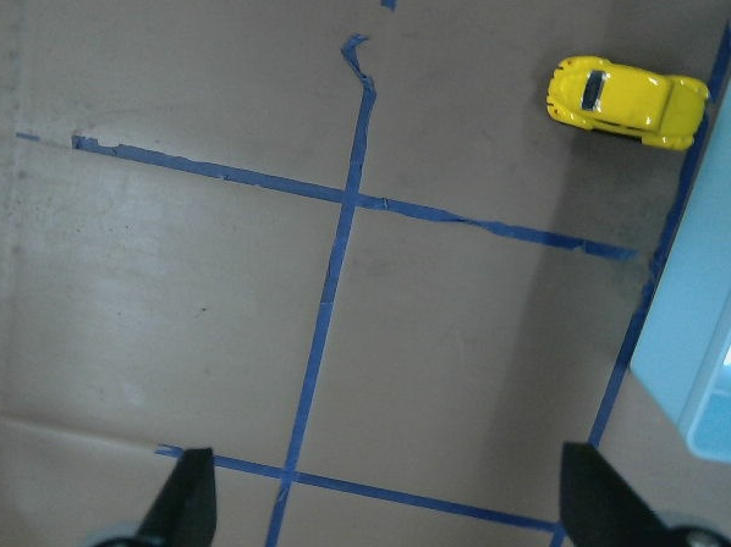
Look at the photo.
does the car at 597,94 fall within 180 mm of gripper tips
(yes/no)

no

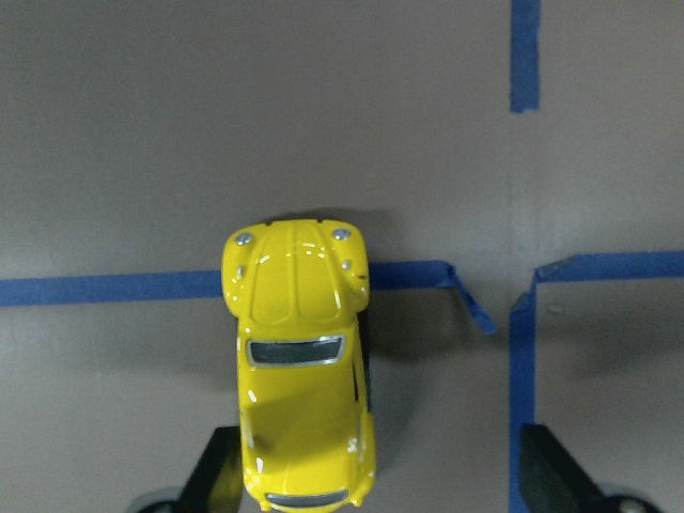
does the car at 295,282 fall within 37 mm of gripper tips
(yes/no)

no

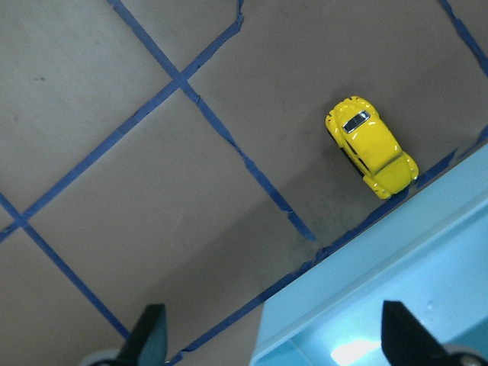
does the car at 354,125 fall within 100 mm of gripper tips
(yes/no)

no

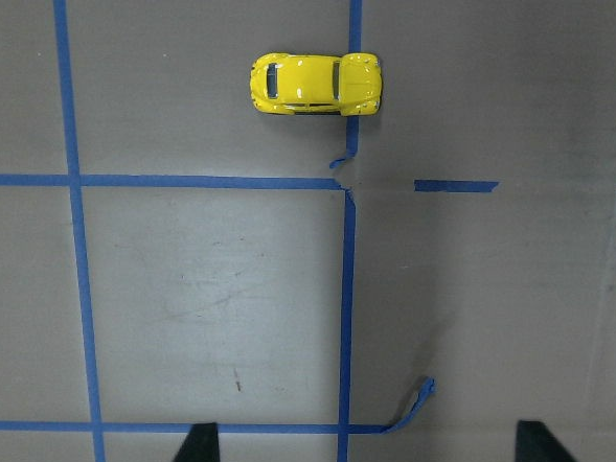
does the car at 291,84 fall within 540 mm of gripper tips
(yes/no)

yes

